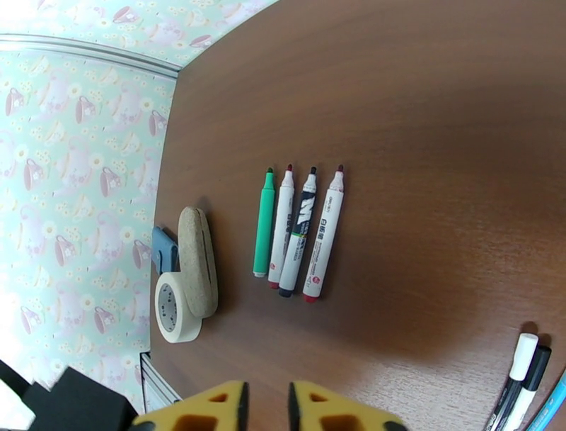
How far away does the point at 447,301 sit from the point where this was shot?
About 7.7 in from the camera.

Distance of the point at 517,225 from the lens?
I'd estimate 6.1 in.

What's the depth of the point at 517,245 in this frame?
6.1 in from the camera.

Which has more distance from the camera: the point at 319,247 or the point at 61,69?
The point at 61,69.

Range to the point at 225,149?
Its depth is about 16.7 in.

Depth estimate for the point at 126,237, please.
Looks like 24.8 in.

How far does the point at 61,69 sit from the point at 225,149?
Just about 19.4 in.

